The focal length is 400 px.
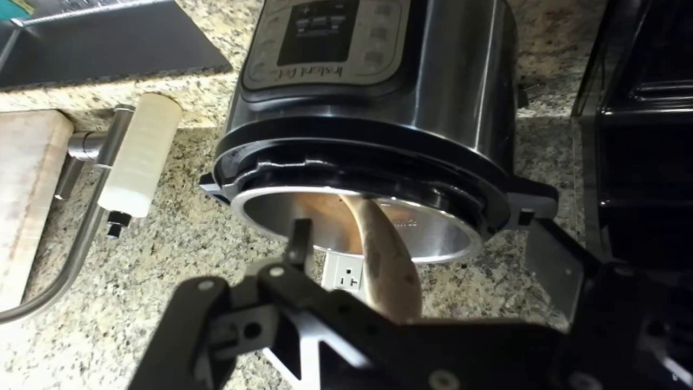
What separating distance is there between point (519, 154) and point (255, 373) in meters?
0.420

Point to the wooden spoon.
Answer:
(387, 260)

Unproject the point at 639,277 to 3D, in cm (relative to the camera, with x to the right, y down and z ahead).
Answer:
(8.4, 2.3, 11.4)

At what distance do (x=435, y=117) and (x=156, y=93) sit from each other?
0.507m

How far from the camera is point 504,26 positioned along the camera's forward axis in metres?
0.295

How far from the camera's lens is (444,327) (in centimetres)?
9.5

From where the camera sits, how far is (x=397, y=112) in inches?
8.80

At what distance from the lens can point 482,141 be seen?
24.6 centimetres

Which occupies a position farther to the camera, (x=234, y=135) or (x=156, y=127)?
(x=156, y=127)

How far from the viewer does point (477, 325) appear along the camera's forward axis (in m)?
0.096

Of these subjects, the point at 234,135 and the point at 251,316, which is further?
the point at 234,135

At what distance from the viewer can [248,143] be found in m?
0.243

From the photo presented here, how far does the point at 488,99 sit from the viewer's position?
26.0cm

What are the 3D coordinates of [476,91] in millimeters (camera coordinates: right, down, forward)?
(81, -66, 252)

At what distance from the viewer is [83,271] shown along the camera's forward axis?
0.630 meters

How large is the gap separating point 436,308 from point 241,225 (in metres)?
0.290

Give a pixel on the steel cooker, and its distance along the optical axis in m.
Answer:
(367, 103), 0.222 m

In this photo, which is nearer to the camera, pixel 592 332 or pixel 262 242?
pixel 592 332

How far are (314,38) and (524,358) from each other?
206 mm
